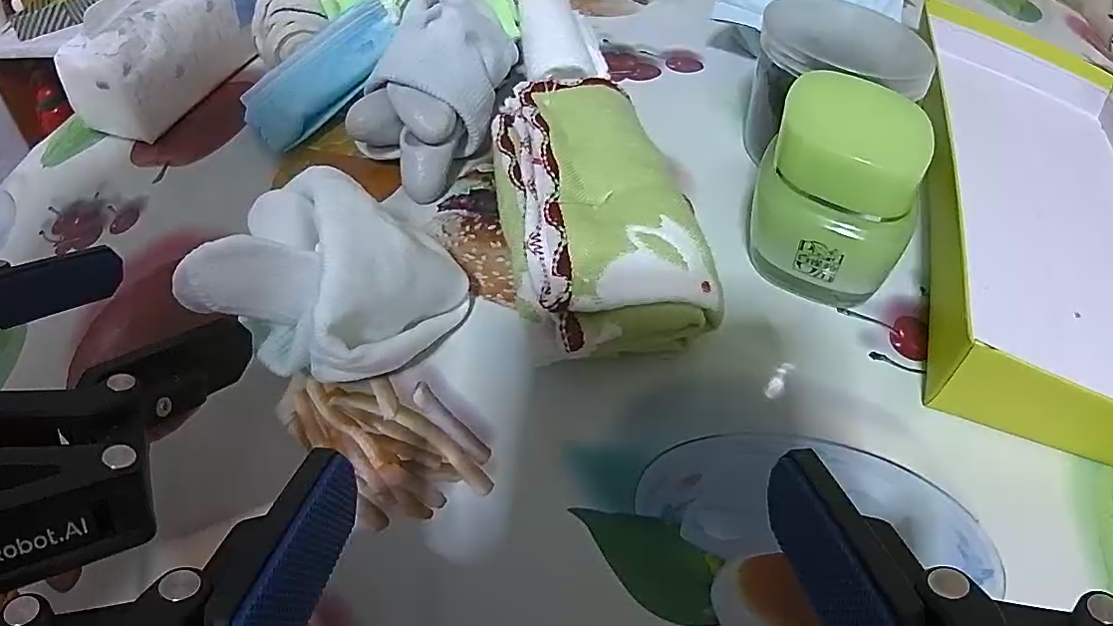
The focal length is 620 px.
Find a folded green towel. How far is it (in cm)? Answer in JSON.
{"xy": [606, 216], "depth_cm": 17.8}
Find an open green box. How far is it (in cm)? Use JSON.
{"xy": [1069, 226], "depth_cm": 21.0}
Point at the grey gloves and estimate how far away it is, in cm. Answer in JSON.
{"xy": [436, 92], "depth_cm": 21.6}
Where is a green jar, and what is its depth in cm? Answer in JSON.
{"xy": [845, 186], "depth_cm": 15.5}
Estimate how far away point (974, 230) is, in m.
0.209
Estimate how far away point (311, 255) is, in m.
0.152
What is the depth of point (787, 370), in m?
0.177
